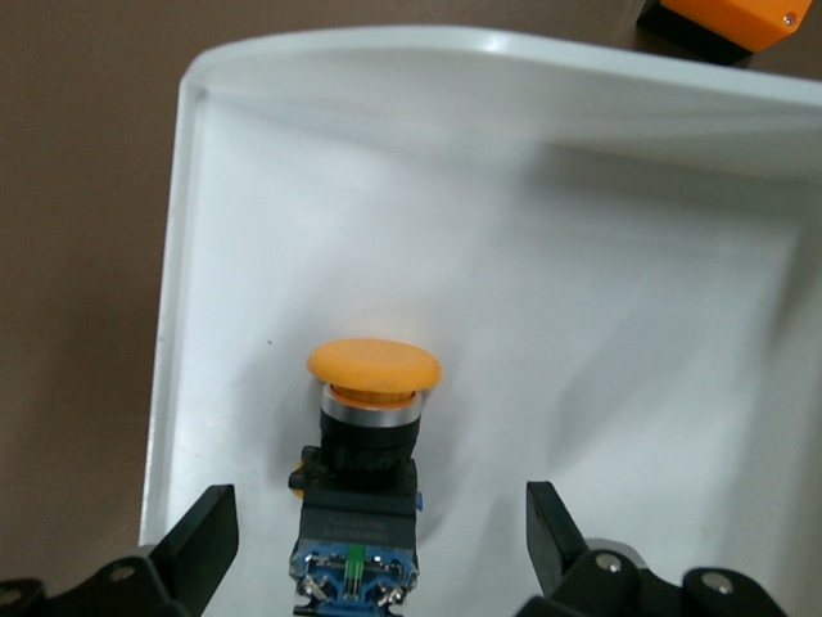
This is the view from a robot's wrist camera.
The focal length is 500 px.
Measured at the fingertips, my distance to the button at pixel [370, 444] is 2.6 cm.
